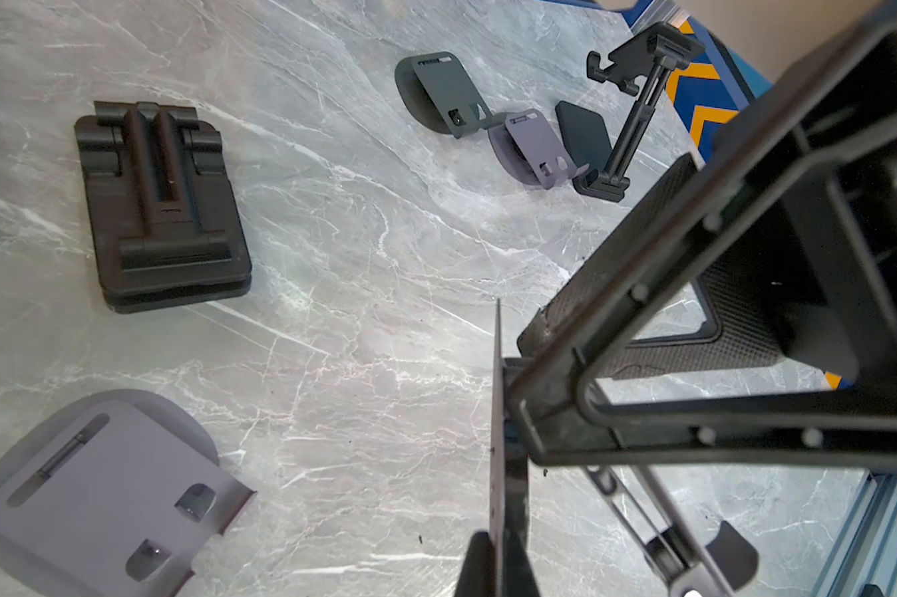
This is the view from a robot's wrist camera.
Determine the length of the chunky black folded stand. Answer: 11.2cm
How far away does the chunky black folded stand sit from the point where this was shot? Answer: 23.6cm
